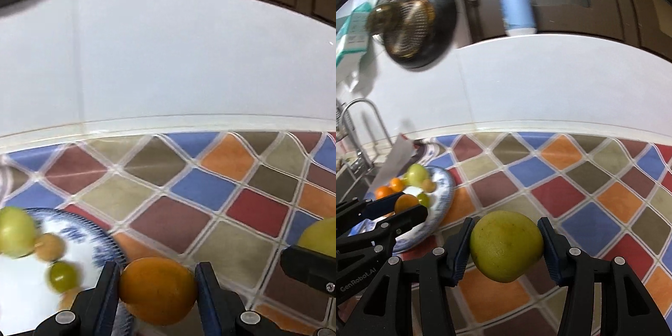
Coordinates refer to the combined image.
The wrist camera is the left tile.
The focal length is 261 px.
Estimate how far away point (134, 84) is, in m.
0.315
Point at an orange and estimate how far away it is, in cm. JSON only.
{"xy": [157, 289], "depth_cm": 10.3}
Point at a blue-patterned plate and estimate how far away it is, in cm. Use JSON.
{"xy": [92, 231], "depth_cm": 24.8}
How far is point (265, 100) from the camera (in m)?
0.371
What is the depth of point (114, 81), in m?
0.306
